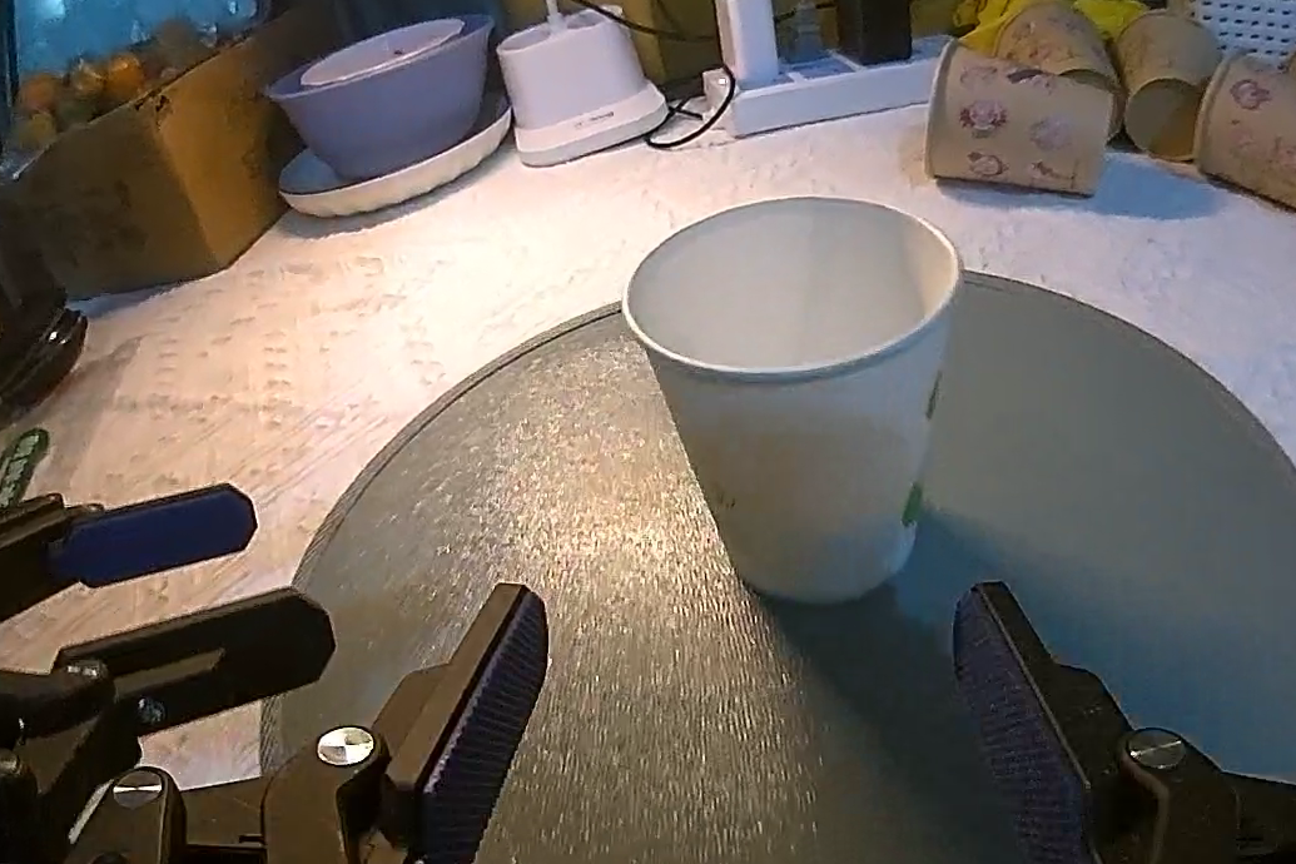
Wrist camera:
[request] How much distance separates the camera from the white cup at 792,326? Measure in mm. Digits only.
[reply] 193
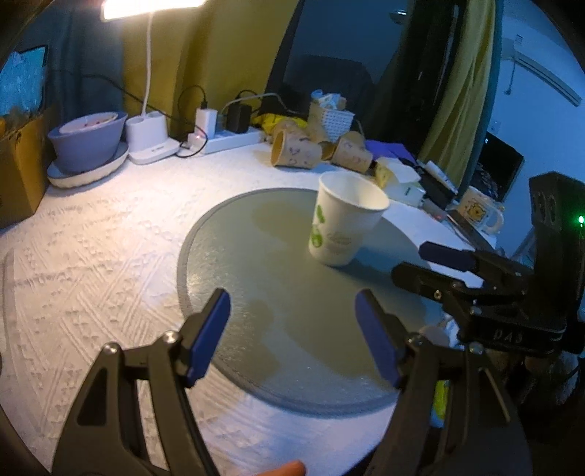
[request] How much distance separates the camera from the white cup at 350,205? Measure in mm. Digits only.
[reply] 178
